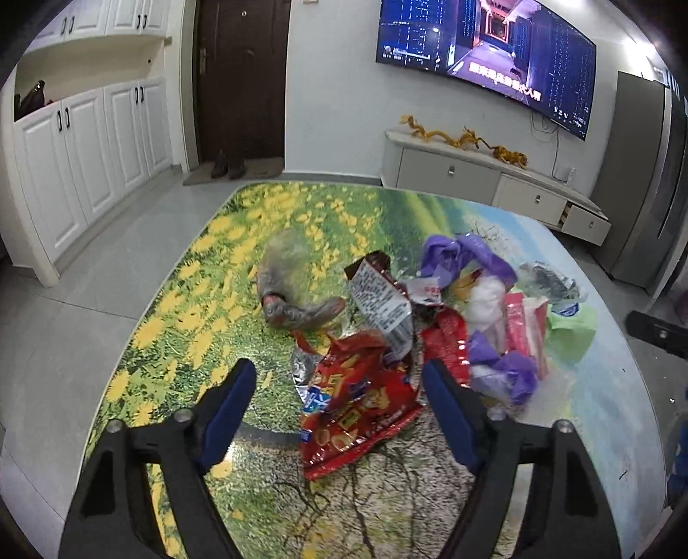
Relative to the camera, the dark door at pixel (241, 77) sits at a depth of 1.50 m.
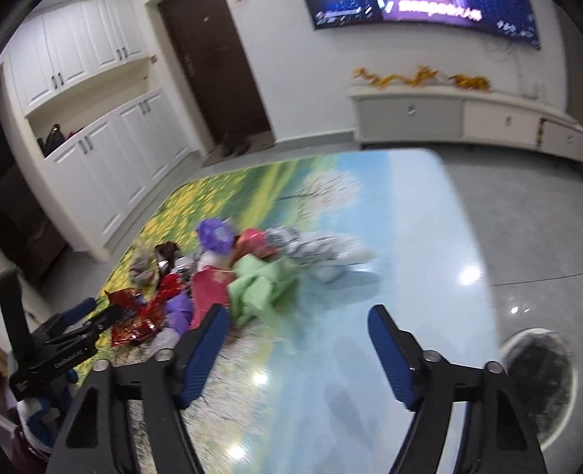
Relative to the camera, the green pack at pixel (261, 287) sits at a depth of 0.20 m.
